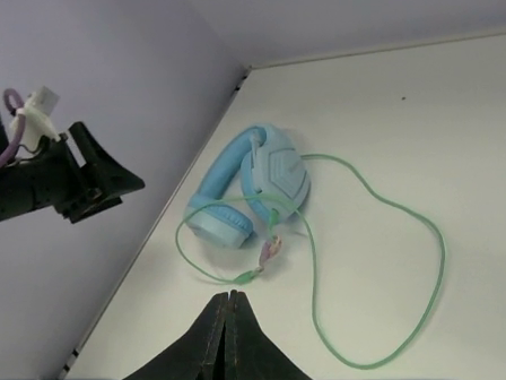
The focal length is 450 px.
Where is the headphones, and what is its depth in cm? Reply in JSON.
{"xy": [262, 153], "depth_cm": 54.8}
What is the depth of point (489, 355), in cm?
36.7
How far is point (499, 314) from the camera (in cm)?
37.8
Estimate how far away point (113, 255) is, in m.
0.841
